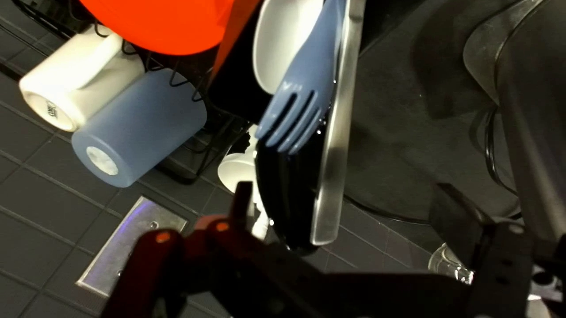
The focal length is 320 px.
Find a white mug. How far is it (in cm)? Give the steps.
Pixel: (87, 72)
Edge pixels: (57, 50), (104, 105)
Size in the image = sqrt((104 - 57)**2 + (105 - 50)**2) = 72 px
Real size ~ 7.0 cm
Distance from the camera = focal length * real size / size in the image = 320 * 7.0 / 72 = 31.1 cm
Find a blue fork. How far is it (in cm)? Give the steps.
Pixel: (299, 104)
Edge pixels: (278, 144), (342, 25)
Size in the image = sqrt((342 - 278)**2 + (144 - 25)**2) = 135 px
Real size ~ 6.4 cm
Distance from the camera = focal length * real size / size in the image = 320 * 6.4 / 135 = 15.2 cm
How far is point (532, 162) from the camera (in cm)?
19.0
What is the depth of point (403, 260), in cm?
53.9
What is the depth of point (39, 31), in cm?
41.2
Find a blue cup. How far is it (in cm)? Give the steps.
Pixel: (152, 117)
Edge pixels: (88, 168), (192, 86)
Size in the image = sqrt((192 - 88)**2 + (168 - 86)**2) = 132 px
Real size ~ 13.7 cm
Distance from the camera = focal length * real size / size in the image = 320 * 13.7 / 132 = 33.2 cm
